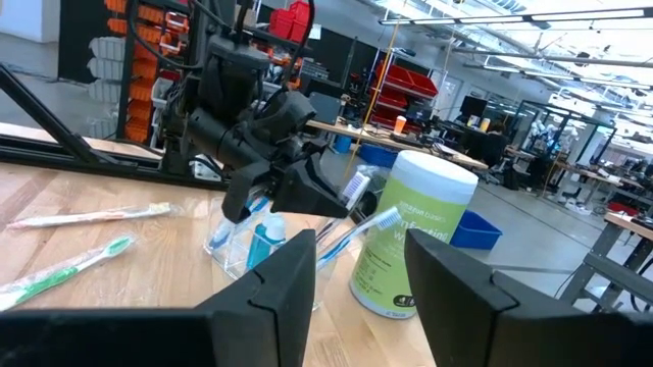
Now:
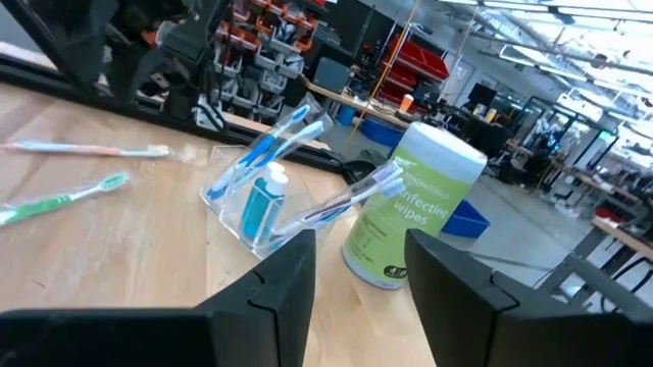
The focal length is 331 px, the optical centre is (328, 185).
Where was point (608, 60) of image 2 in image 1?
[591, 57]
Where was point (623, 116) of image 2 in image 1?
[617, 108]
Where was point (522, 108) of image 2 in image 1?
[516, 113]
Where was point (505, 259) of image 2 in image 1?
[522, 266]
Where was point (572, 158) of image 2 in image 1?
[574, 155]
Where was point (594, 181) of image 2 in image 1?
[600, 176]
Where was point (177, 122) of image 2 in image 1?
[175, 178]
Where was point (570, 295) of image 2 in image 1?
[598, 296]
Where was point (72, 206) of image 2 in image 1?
[80, 276]
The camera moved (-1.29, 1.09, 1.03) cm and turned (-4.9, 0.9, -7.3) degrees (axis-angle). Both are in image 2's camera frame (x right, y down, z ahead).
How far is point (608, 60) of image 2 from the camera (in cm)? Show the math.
In image 1: (591, 57)
Lens distortion: small
With the camera's turn undone = (591, 57) rotated by (4.9, -0.9, 7.3) degrees = (607, 61)
Shift in x = 607 - 608 = -1 px, too small to triangulate
Depth by eye ~ 511.7 cm
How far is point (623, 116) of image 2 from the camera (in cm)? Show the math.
In image 1: (617, 108)
Lens distortion: small
With the camera's turn undone = (617, 108) rotated by (4.9, -0.9, 7.3) degrees = (623, 117)
Shift in y = 117 - 116 = 1 px, too small to triangulate
Depth by eye ~ 524.1 cm
